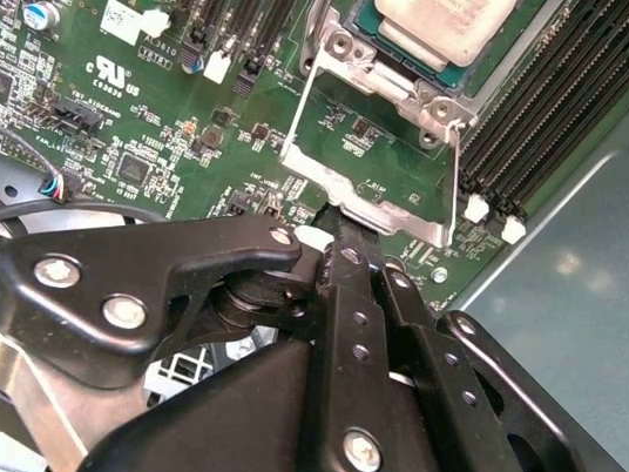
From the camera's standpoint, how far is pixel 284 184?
202mm

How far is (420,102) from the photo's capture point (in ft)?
0.590

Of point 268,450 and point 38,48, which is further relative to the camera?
point 38,48

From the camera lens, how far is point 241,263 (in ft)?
0.330

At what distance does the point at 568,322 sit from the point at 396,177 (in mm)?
88

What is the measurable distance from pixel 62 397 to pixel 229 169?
14.5cm

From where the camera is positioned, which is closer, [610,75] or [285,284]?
[285,284]

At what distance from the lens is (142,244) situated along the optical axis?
8.5 cm

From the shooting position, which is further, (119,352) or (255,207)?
(255,207)

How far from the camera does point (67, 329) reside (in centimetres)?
6.3

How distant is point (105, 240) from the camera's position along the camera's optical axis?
0.266 ft

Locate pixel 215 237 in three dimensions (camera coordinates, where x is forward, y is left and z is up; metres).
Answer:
(0.101, 0.021, 0.000)

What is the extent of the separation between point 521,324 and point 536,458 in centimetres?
10.6

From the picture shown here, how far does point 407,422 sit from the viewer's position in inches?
3.16

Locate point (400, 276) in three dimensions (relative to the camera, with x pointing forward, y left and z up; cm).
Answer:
(13.4, -2.5, -1.2)

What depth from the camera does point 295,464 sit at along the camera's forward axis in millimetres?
62

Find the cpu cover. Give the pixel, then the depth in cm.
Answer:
[369,206], 15.6 cm

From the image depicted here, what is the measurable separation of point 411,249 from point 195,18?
0.132 meters
